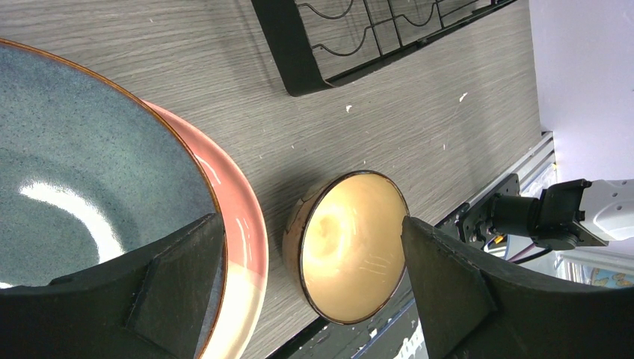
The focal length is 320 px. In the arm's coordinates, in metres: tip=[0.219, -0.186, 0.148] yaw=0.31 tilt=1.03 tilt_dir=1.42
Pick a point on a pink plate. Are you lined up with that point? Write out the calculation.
Pink plate: at (247, 244)
Spot straight below the gripper: (238, 208)
Gap right in the picture ≈ 0.008 m
Gap up in the picture ≈ -0.025 m
Picture right, in the arm's axes = (cos(yaw), sin(yaw)) = (cos(0.31), sin(0.31)) = (0.952, 0.305)
Picture up, in the arm's axes = (-sin(yaw), cos(yaw)) = (-0.305, 0.952)
Move = gap right · picture right + gap up · picture up = 0.008 · (0.952, 0.305) + (-0.025) · (-0.305, 0.952) = (0.015, -0.021) m
Target = tip + move = (0.219, -0.186) + (0.015, -0.021) = (0.234, -0.207) m
Distance to move = √(0.015² + (-0.021)²) = 0.026 m
Lined up (within 0.02 m)? 0.026 ≥ 0.02, so no
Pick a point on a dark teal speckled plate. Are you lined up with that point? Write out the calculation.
Dark teal speckled plate: at (104, 183)
Spot straight below the gripper: (238, 208)
Gap right in the picture ≈ -0.075 m
Gap up in the picture ≈ 0.017 m
Picture right, in the arm's axes = (cos(yaw), sin(yaw)) = (cos(0.31), sin(0.31)) = (0.952, 0.305)
Picture up, in the arm's axes = (-sin(yaw), cos(yaw)) = (-0.305, 0.952)
Move = gap right · picture right + gap up · picture up = -0.075 · (0.952, 0.305) + 0.017 · (-0.305, 0.952) = (-0.077, -0.007) m
Target = tip + move = (0.219, -0.186) + (-0.077, -0.007) = (0.142, -0.193) m
Distance to move = √((-0.077)² + (-0.007)²) = 0.077 m
Lined up (within 0.02 m)? 0.077 ≥ 0.02, so no
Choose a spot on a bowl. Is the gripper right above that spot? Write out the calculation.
Bowl: at (342, 247)
Spot straight below the gripper: (238, 208)
Gap right in the picture ≈ 0.123 m
Gap up in the picture ≈ -0.046 m
Picture right, in the arm's axes = (cos(yaw), sin(yaw)) = (cos(0.31), sin(0.31)) = (0.952, 0.305)
Picture up, in the arm's axes = (-sin(yaw), cos(yaw)) = (-0.305, 0.952)
Move = gap right · picture right + gap up · picture up = 0.123 · (0.952, 0.305) + (-0.046) · (-0.305, 0.952) = (0.131, -0.006) m
Target = tip + move = (0.219, -0.186) + (0.131, -0.006) = (0.350, -0.192) m
Distance to move = √(0.131² + (-0.006)²) = 0.131 m
Lined up (within 0.02 m)? 0.131 ≥ 0.02, so no
